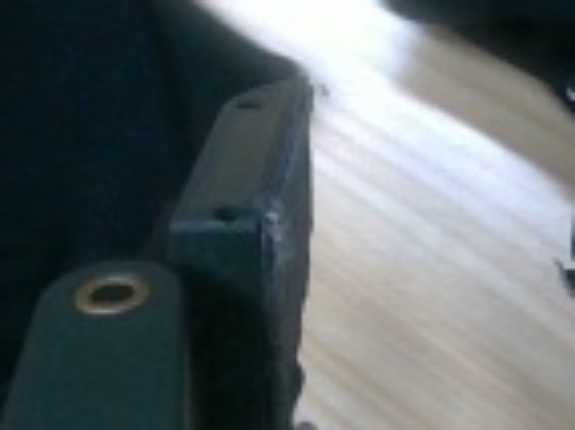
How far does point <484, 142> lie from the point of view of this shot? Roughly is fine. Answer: 161mm
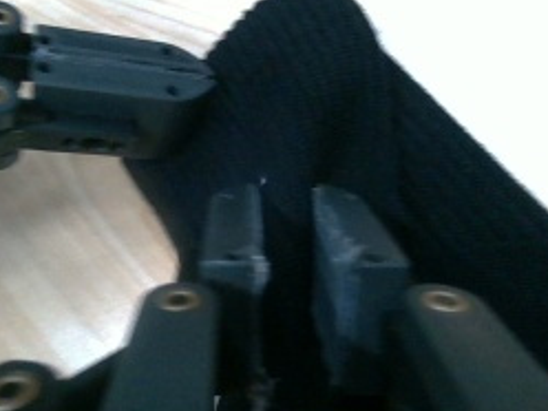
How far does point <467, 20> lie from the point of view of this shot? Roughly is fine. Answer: 127mm
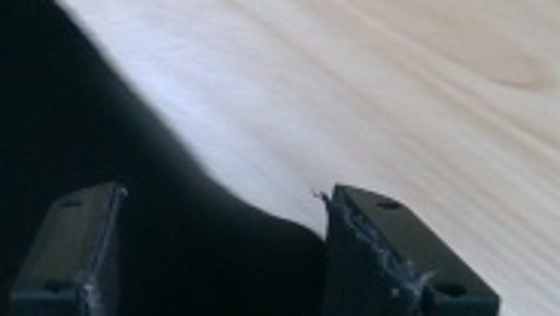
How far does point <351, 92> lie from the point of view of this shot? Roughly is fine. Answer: 177mm
